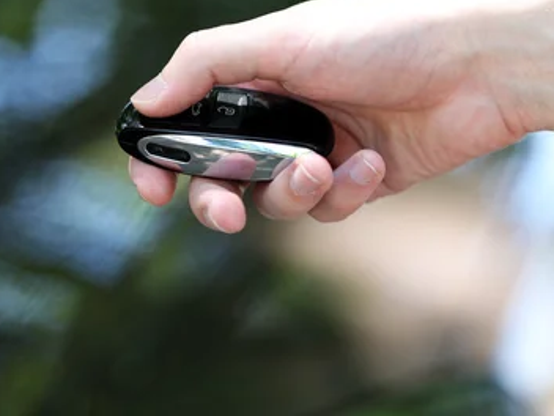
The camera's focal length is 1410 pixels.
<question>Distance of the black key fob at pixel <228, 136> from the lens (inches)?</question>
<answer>Roughly 19.2 inches from the viewpoint.</answer>
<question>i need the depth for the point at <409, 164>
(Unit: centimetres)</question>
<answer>That's 54.1 centimetres.</answer>
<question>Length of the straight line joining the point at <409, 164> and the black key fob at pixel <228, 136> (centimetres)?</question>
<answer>Just about 8.2 centimetres.</answer>
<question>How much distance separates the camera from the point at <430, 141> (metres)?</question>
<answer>It's about 0.530 metres away.</answer>
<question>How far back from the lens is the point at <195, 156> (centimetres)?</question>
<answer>49.1 centimetres or so.</answer>
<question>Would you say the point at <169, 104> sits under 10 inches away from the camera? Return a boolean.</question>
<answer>False</answer>
